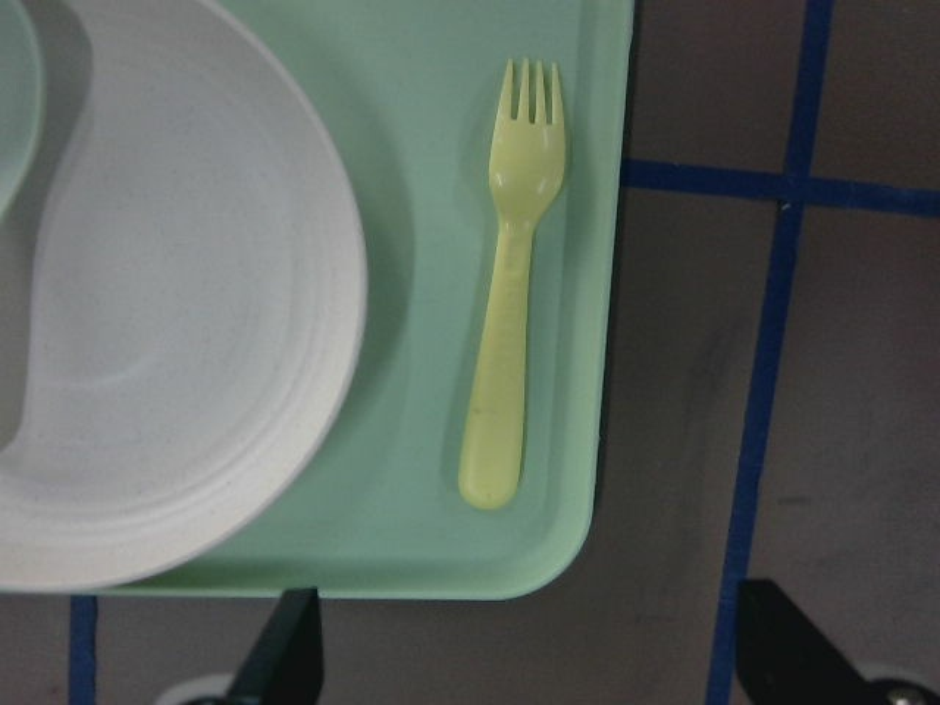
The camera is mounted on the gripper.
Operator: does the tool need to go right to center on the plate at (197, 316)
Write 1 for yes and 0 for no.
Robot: 0
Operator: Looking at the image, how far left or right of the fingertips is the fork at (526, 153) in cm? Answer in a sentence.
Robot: The left-right offset of the fork with respect to the end effector is 0.5cm right.
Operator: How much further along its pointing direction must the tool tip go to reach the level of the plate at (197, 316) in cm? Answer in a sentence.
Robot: Looking down the gripper's axis, the fingertips are behind the plate at (197, 316) by 8.0cm.
